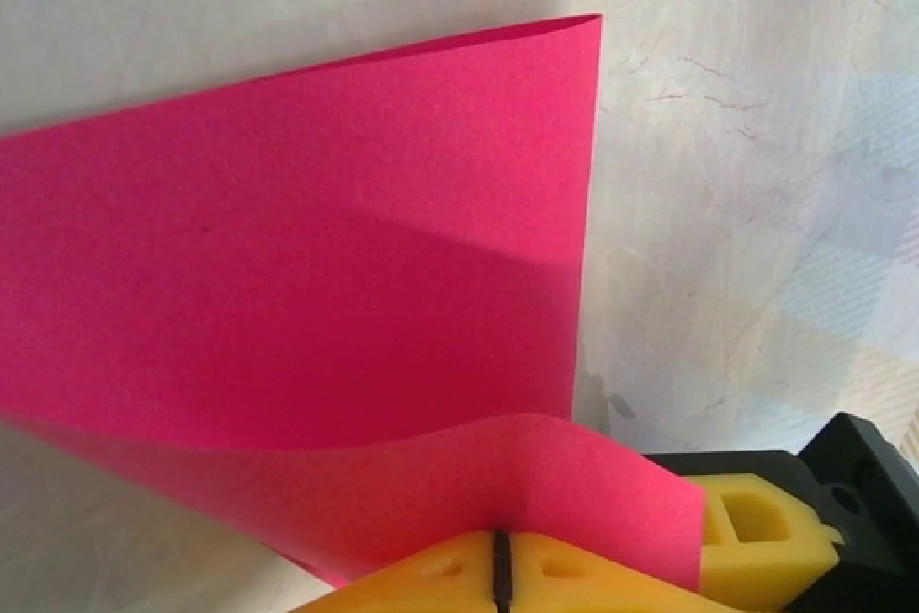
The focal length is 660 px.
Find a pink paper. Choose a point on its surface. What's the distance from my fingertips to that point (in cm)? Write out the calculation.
Where the fingertips would meet: at (502, 569), depth: about 9.3 cm
Pink paper: at (322, 261), depth: about 7.4 cm
Ahead = object depth - fingertip depth = 7.4 - 9.3 = -1.9 cm
Right of the fingertips: about -2.0 cm
Down from the fingertips: about -4.2 cm
Straight-line distance = sqrt(ahead^2 + right^2 + down^2) = sqrt((-1.9)^2 + (-2.0)^2 + (-4.2)^2) = 5.0 cm
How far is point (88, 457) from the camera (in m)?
0.065
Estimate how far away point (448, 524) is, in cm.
8.4
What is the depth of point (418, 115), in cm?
7.6
